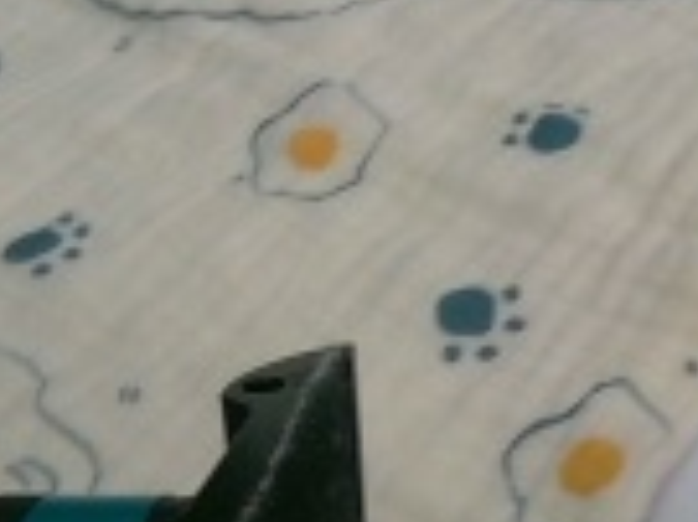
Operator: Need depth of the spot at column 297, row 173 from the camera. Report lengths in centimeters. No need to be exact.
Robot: Around 22 centimeters
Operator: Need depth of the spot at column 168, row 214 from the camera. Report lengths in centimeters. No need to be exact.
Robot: Around 22 centimeters
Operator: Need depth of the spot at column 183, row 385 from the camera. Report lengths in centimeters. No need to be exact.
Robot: Around 19 centimeters
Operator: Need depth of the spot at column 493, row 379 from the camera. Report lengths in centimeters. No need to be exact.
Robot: Around 17 centimeters
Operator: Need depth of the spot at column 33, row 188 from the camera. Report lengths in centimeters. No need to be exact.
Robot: Around 23 centimeters
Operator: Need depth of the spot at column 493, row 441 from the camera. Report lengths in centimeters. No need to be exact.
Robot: Around 17 centimeters
